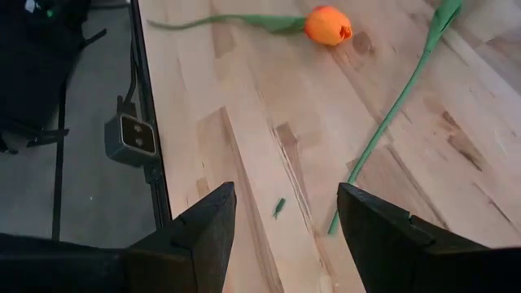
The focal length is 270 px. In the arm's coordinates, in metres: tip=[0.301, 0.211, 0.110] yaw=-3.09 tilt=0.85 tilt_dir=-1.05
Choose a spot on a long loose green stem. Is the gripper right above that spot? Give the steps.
Long loose green stem: at (388, 121)
Going straight down, the gripper lands at: (349, 220)
Error right in the picture ≈ 0.042 m
Error up in the picture ≈ 0.080 m
Picture right, in the arm's axes = (cos(yaw), sin(yaw)) = (cos(-3.09), sin(-3.09)) = (-0.999, -0.052)
Picture up, in the arm's axes = (-sin(yaw), cos(yaw)) = (0.052, -0.999)
Move = error right × picture right + error up × picture up = 0.042 × (-0.999, -0.052) + 0.080 × (0.052, -0.999) = (-0.038, -0.082) m
New position = tip + move = (0.301, 0.211) + (-0.038, -0.082) = (0.263, 0.129) m
Distance to move = √((-0.038)² + (-0.082)²) = 0.090 m
Lined up (within 0.02 m)? 0.090 ≥ 0.02, so no
